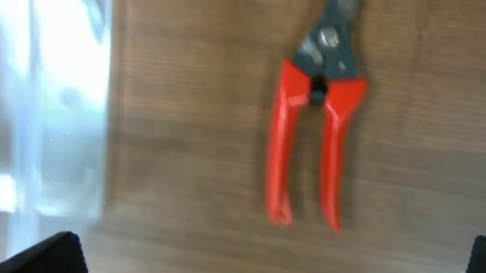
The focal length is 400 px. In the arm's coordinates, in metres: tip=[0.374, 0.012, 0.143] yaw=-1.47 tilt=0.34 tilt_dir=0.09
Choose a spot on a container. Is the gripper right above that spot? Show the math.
Container: pixel (0, 185)
Going straight down, the gripper lands at: (278, 147)
Error right in the image ≈ -0.182 m
Error up in the image ≈ -0.032 m
Image right, in the arm's axes = (cos(yaw), sin(yaw)) = (cos(-1.47), sin(-1.47)) = (0.101, -0.995)
Image up, in the arm's axes = (-sin(yaw), cos(yaw)) = (0.995, 0.101)
Move = error right * image right + error up * image up = -0.182 * (0.101, -0.995) + (-0.032) * (0.995, 0.101) = (-0.050, 0.178) m
Target = tip + move = (0.374, 0.012) + (-0.050, 0.178) = (0.324, 0.190) m
Distance to move = sqrt((-0.050)^2 + 0.178^2) = 0.185 m
Lined up (within 0.02 m)? 0.185 >= 0.02, so no
